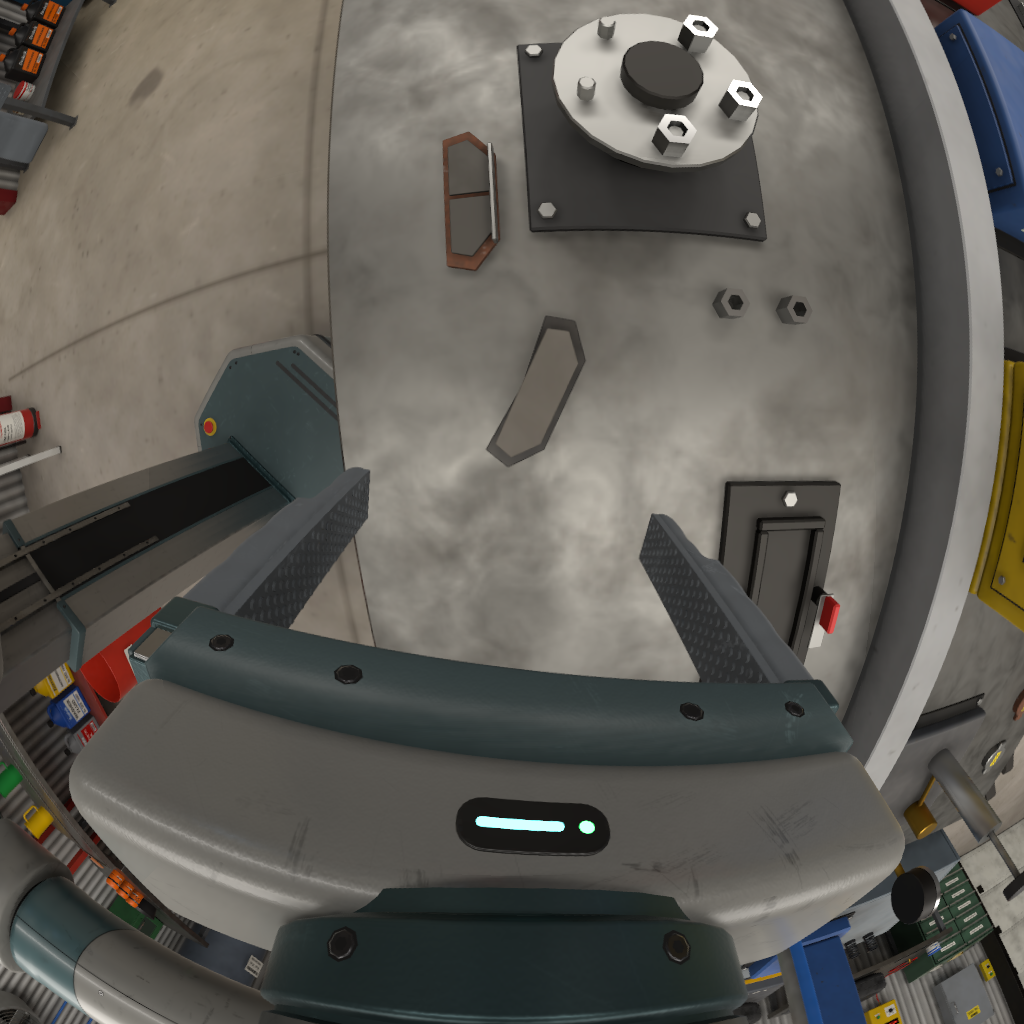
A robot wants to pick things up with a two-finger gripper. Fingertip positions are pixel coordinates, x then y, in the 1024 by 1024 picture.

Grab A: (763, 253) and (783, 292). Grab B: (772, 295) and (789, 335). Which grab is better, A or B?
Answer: B

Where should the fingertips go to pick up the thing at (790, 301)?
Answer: [[782, 285], [796, 337]]

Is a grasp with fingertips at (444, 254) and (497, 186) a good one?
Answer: No

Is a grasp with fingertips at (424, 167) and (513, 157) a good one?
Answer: Yes

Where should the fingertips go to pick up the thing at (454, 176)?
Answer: [[427, 223], [516, 217]]

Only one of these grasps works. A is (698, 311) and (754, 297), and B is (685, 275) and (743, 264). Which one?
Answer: A

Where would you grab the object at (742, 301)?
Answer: [[716, 279], [737, 330]]

